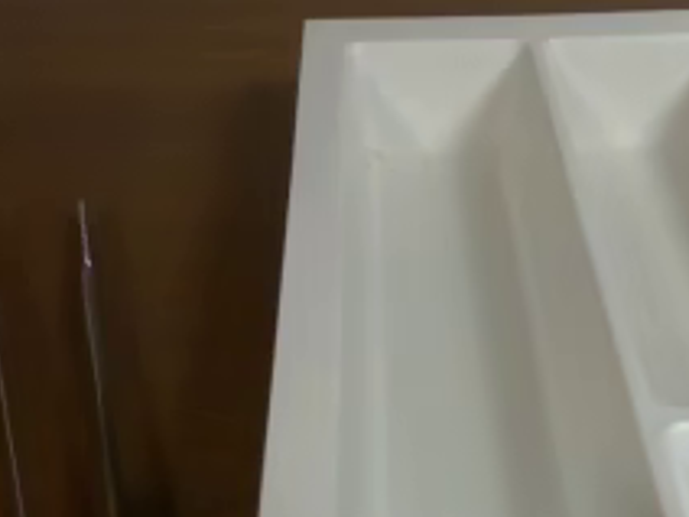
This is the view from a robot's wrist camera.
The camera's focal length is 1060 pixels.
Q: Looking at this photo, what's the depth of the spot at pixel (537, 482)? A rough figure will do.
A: ~30 centimeters
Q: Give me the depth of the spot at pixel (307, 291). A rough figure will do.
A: ~30 centimeters
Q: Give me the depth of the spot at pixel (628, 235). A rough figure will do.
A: ~38 centimeters
